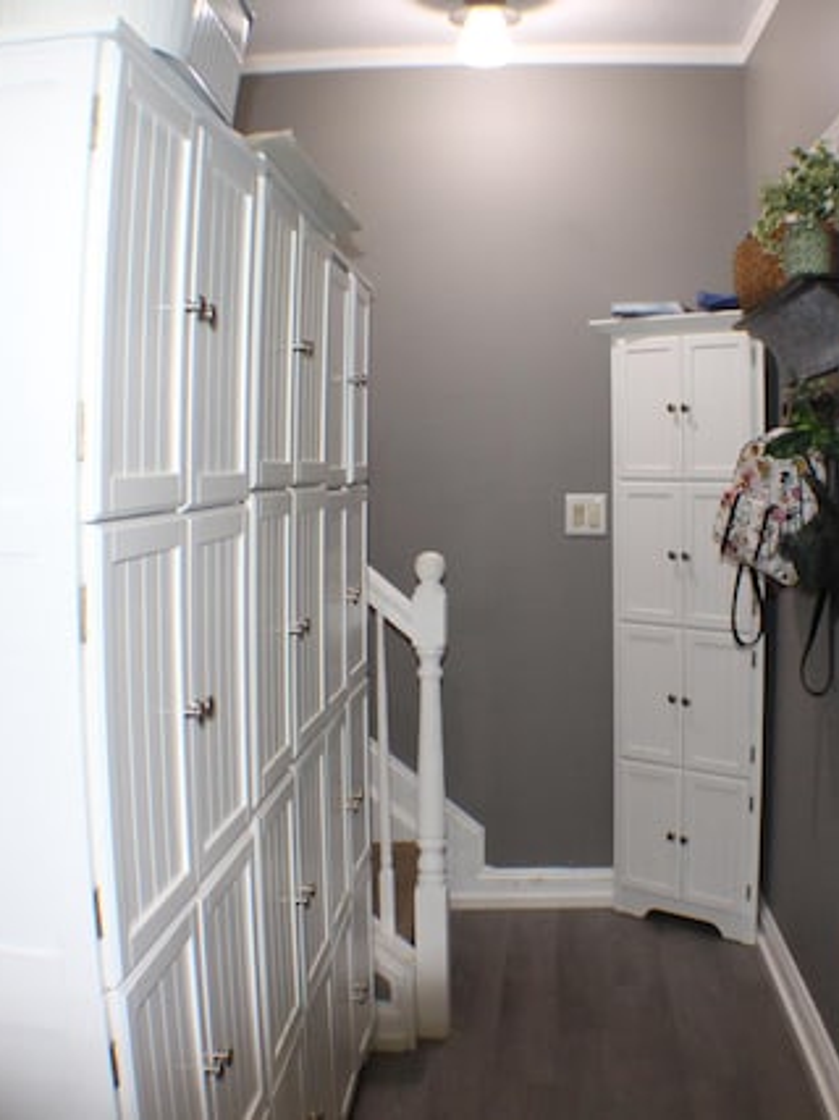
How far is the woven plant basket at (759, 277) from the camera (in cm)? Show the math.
Endpoints: (746, 233), (746, 312)
True size ≈ 19.6 cm
Size in the image = 312 − 233 = 79 px
Focal length ≈ 840 px
Distance from the camera = focal length × true size / size in the image = 840 × 19.6 / 79 = 208.4 cm
